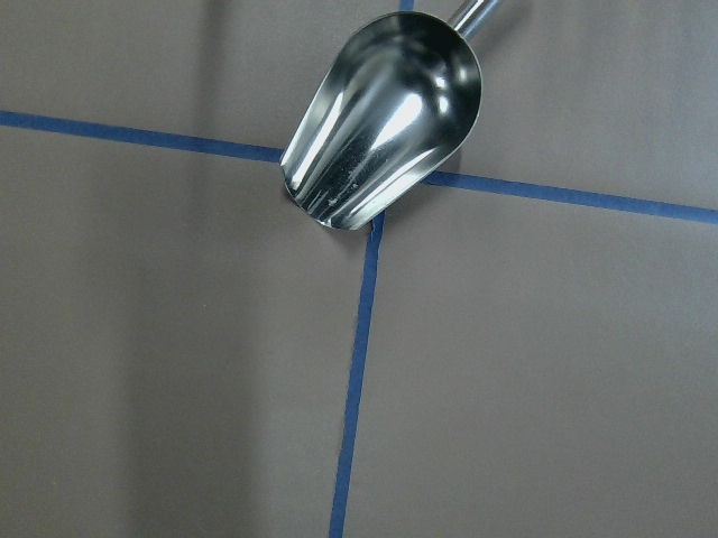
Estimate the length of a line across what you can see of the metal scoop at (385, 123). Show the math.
Physical size ≈ 15.0 cm
Edge pixels: (326, 225), (446, 22)
Apparent size = sqrt((446 - 326)^2 + (225 - 22)^2) = 236 px
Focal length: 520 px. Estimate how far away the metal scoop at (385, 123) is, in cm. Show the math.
Depth = focal length * physical size / apparent size = 520 * 15.0 / 236 = 33.1 cm
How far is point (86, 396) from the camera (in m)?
0.364
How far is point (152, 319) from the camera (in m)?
0.365
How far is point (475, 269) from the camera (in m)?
0.376
